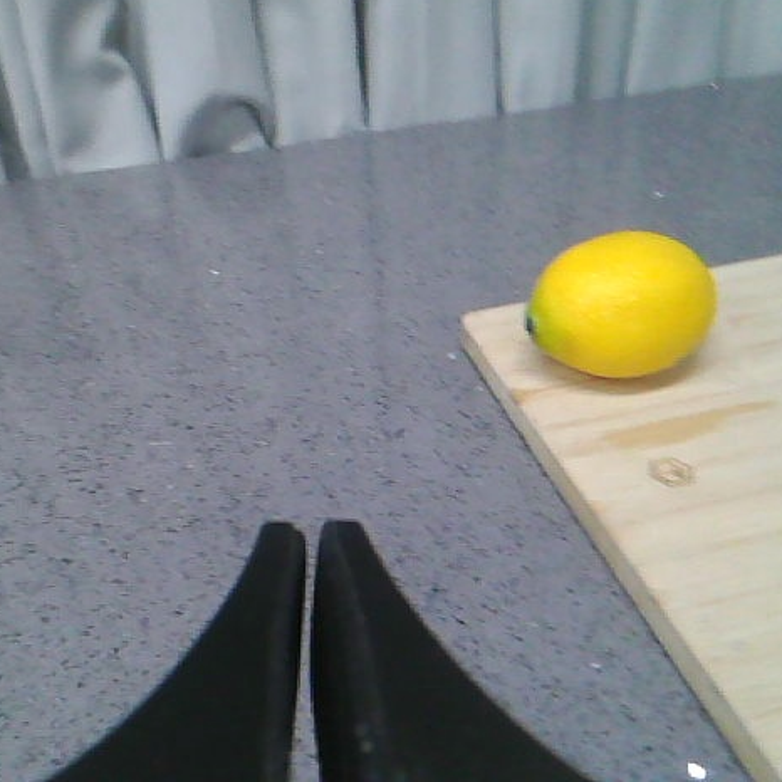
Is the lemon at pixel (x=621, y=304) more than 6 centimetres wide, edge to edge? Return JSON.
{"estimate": true}
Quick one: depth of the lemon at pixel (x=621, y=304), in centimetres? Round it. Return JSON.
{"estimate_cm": 36}
